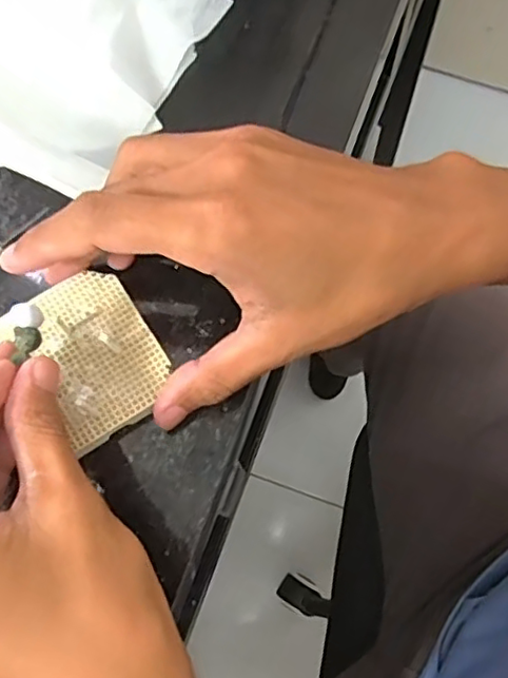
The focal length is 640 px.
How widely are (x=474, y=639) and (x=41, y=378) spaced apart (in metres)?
0.33

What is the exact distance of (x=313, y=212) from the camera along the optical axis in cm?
22.4

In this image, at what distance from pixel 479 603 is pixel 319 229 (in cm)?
31.7

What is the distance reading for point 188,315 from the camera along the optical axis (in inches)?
10.93

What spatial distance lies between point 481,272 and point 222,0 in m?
0.20

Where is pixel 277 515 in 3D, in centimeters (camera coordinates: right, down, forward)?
(3.7, 27.7, 96.5)

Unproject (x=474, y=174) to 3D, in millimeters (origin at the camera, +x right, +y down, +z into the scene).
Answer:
(87, -62, 258)

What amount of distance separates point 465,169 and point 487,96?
41.43 inches

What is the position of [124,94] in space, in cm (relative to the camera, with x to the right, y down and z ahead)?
(-6.1, -11.3, 31.9)

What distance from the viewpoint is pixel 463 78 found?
46.46 inches

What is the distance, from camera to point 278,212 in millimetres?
220

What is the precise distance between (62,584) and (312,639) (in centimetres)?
74.6

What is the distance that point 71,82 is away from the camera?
0.32 metres

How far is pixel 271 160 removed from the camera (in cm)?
23.1

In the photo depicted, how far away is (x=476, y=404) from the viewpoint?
50.9 centimetres

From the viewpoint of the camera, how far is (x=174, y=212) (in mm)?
216

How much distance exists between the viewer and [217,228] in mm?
216

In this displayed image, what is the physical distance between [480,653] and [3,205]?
14.71 inches
